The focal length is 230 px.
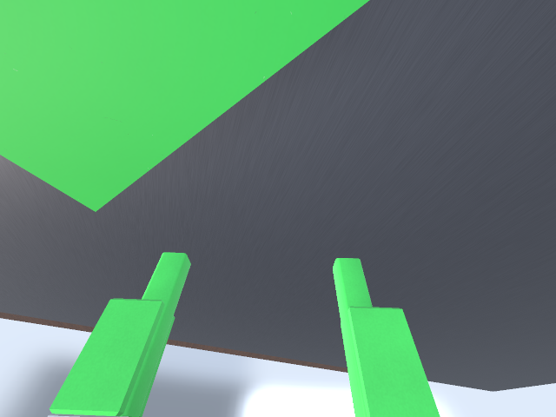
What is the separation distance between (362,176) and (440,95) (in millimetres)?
60

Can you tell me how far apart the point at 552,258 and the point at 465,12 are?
24.1 centimetres

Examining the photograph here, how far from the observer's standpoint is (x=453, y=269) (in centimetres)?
23.2

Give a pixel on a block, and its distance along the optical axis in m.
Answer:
(135, 78), 0.061 m

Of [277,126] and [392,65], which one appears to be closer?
[392,65]

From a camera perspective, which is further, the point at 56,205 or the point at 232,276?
the point at 232,276

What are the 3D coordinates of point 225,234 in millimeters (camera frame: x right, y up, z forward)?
(-48, -24, 213)

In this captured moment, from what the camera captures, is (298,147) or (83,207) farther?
(83,207)

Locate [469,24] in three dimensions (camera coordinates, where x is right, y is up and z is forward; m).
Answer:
(0.084, 0.080, 0.101)

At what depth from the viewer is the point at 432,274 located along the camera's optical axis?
241 millimetres

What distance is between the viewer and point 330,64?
11.4cm

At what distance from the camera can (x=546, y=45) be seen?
0.343ft

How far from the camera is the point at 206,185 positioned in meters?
0.173

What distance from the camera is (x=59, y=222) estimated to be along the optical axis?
215mm

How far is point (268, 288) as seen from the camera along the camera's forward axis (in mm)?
282

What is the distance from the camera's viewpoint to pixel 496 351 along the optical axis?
39.3 centimetres

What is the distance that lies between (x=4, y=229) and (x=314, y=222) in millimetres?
301

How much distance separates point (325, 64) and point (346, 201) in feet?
0.313
